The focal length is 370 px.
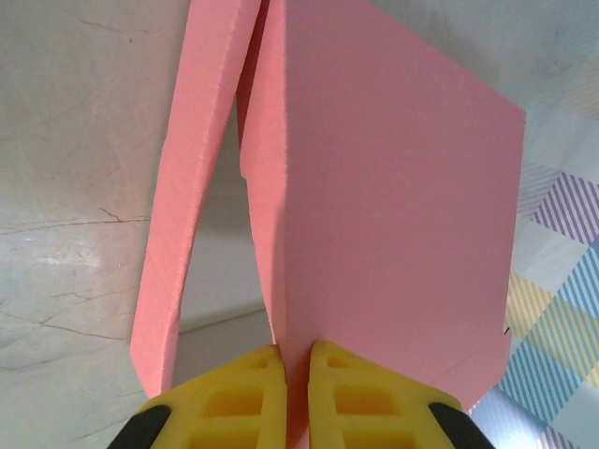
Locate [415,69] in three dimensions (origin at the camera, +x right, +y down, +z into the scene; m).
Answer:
(0.041, -0.052, 0.123)

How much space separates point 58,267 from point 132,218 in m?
0.025

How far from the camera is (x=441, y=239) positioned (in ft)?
0.486

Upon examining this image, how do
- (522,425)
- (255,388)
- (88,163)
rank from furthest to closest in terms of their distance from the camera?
(522,425) → (88,163) → (255,388)

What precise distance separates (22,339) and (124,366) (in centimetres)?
4.2

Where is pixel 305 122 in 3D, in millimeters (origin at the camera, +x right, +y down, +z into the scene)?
(3, -25, 89)

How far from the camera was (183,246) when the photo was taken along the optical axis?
0.093 meters

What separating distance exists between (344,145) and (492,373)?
179mm

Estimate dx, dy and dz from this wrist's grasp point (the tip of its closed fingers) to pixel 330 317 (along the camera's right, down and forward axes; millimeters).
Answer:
(9, -10, 8)

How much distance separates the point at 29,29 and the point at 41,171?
0.033m

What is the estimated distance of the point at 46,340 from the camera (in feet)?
0.383

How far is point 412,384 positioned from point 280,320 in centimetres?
3.3

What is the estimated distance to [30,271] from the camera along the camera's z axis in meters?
0.103

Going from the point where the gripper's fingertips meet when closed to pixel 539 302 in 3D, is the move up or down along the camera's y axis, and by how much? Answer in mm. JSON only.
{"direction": "down", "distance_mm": 87}

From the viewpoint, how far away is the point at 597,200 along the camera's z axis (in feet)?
1.801

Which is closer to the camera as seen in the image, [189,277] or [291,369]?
[291,369]

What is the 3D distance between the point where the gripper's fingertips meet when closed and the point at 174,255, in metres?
0.042

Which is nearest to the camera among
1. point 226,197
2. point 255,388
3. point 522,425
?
point 255,388

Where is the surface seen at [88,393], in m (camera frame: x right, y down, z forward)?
(-0.078, 0.064, 0.139)

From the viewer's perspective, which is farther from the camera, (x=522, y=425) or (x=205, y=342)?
(x=522, y=425)

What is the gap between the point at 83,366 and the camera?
0.430ft

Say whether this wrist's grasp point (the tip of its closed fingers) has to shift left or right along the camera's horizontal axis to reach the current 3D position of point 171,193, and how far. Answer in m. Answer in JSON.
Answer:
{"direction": "left", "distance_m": 0.033}

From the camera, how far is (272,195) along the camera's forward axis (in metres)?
0.089

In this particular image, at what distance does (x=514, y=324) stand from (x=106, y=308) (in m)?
0.648

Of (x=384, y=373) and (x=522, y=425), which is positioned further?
(x=522, y=425)

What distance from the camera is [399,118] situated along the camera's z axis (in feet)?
0.388

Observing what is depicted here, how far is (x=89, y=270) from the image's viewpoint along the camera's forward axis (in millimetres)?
115
